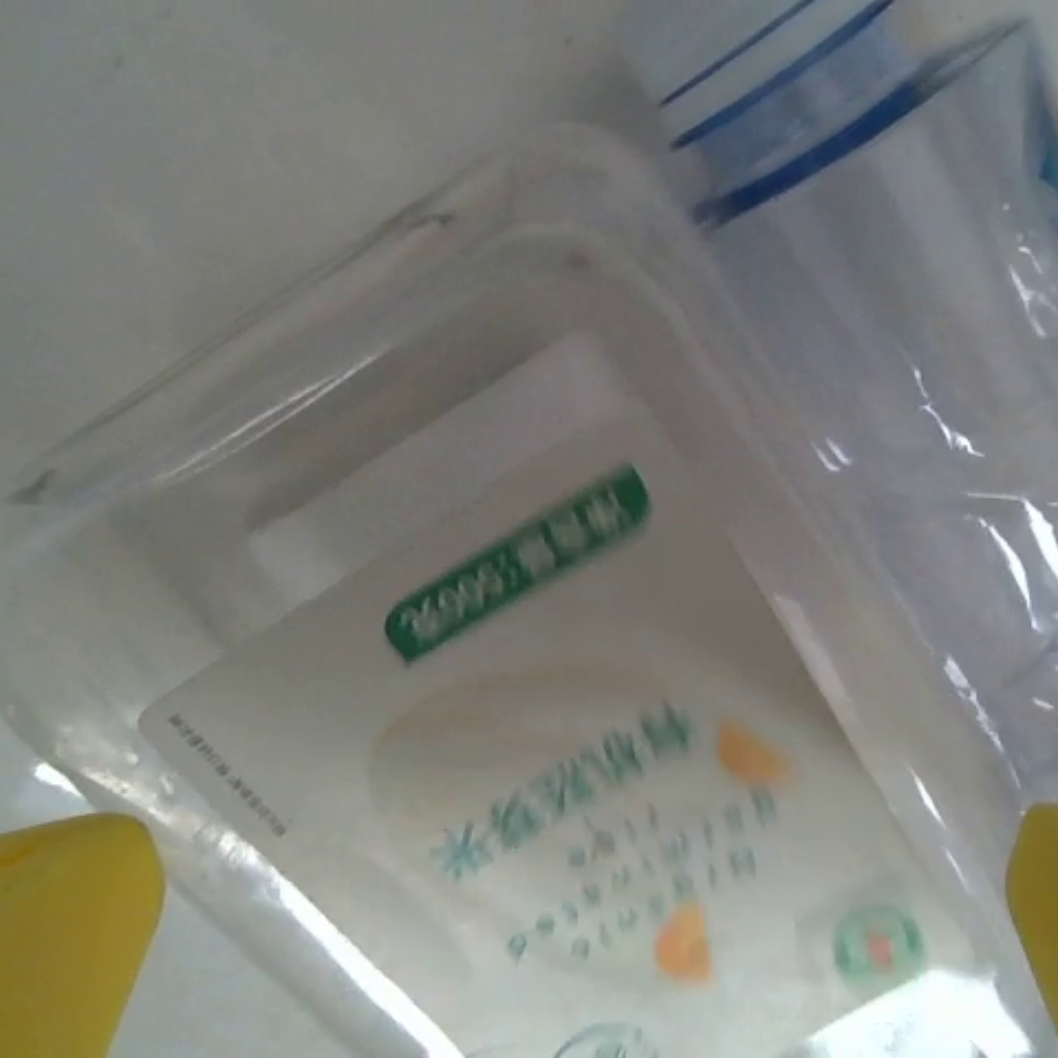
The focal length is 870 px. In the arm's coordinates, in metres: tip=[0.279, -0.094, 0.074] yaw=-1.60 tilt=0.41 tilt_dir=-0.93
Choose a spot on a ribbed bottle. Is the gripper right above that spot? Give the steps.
Ribbed bottle: pixel (959, 441)
Where the gripper would land: (469, 677)
Gap right in the image: about 0.095 m
Gap up in the image: about 0.035 m
Image right, in the arm's axes = (cos(yaw), sin(yaw)) = (cos(-1.60), sin(-1.60)) = (-0.029, -1.000)
Image up, in the arm's axes = (-sin(yaw), cos(yaw)) = (1.000, -0.029)
Move = gap right * image right + gap up * image up = 0.095 * (-0.029, -1.000) + 0.035 * (1.000, -0.029) = (0.032, -0.096) m
Goal = tip + move = (0.279, -0.094) + (0.032, -0.096) = (0.311, -0.190) m
Length of the move = sqrt(0.032^2 + (-0.096)^2) = 0.101 m
Lined up (within 0.02 m)? 0.101 >= 0.02, so no
